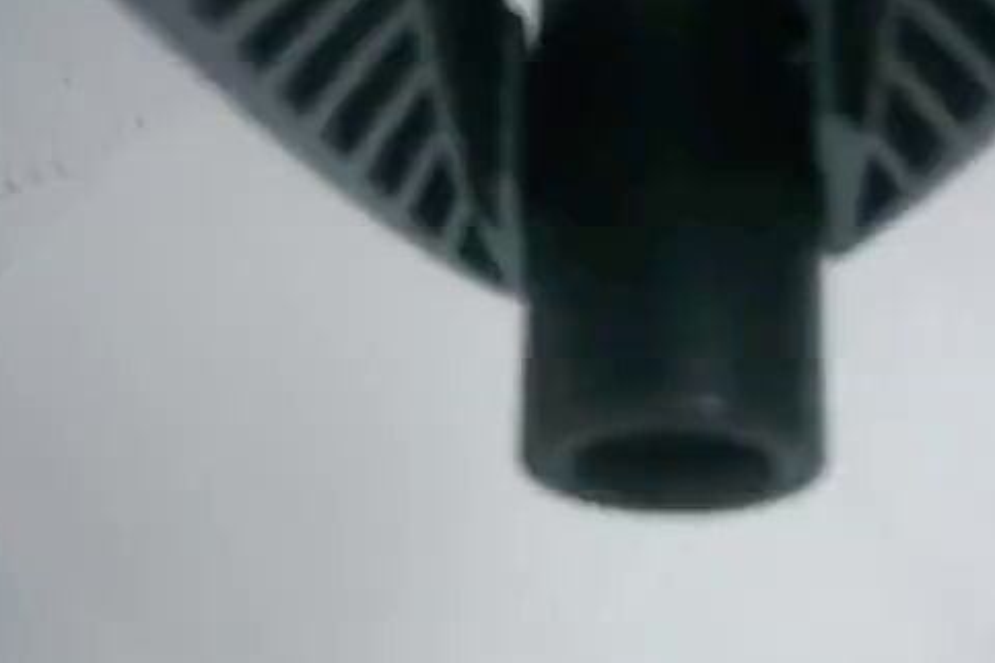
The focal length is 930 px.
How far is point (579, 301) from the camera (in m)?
0.074
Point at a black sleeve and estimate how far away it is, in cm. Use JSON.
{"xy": [672, 342], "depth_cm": 7.0}
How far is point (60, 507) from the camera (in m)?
0.205
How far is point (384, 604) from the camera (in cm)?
21.5
